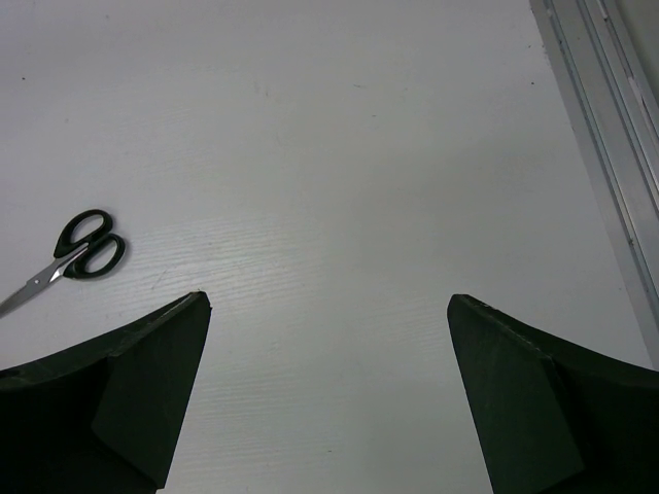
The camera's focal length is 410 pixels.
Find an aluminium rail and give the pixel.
(x=592, y=124)
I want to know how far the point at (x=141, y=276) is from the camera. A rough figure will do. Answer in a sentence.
The distance from the camera to the point at (x=141, y=276) is 36 cm.
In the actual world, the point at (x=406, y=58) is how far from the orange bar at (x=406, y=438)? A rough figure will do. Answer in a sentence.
I'd need a view that shows the orange bar, and this one doesn't.
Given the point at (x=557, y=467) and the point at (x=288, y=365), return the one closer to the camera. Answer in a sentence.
Out of the point at (x=557, y=467) and the point at (x=288, y=365), closest to the camera is the point at (x=557, y=467).
